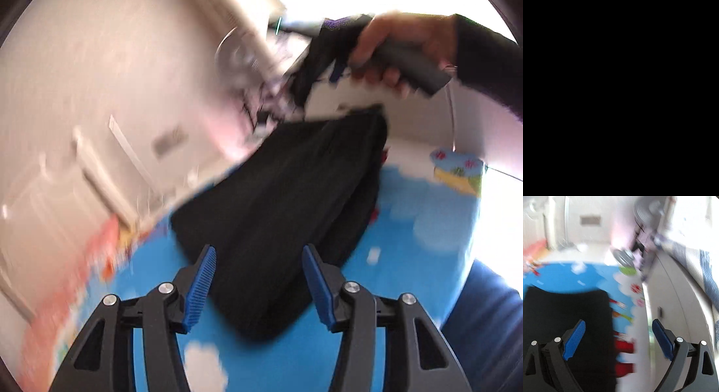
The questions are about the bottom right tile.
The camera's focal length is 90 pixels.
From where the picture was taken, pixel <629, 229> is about 61.0 cm away.
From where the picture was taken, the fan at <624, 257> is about 47.9 cm away.
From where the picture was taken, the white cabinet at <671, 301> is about 17.3 cm away.
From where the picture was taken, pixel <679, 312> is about 14.2 cm away.
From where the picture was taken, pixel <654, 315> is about 24.0 cm away.
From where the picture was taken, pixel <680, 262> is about 14.6 cm away.
